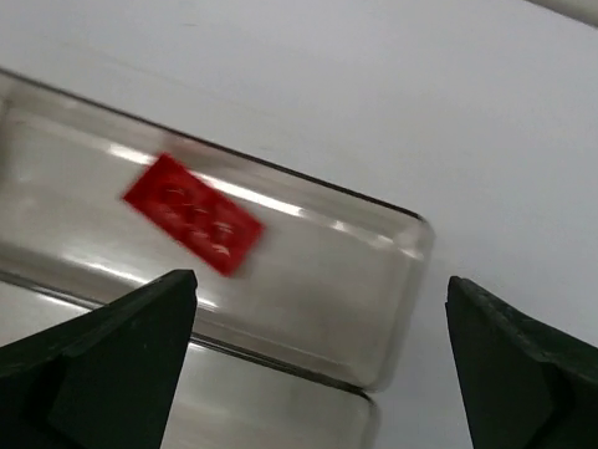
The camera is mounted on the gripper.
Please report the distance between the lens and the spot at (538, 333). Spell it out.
ninety-two millimetres
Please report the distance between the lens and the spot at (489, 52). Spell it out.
two hundred ninety-one millimetres
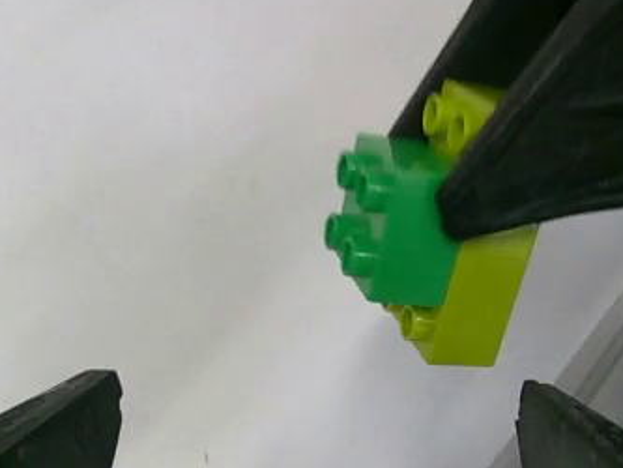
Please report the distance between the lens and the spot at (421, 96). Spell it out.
one hundred ninety millimetres
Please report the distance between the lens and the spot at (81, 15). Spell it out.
four hundred fifty-six millimetres
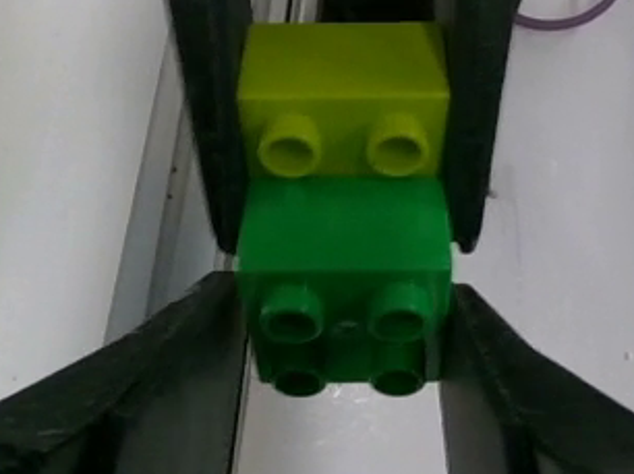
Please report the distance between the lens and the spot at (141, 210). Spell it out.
three hundred ninety-nine millimetres
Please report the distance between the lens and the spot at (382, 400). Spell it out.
four hundred two millimetres
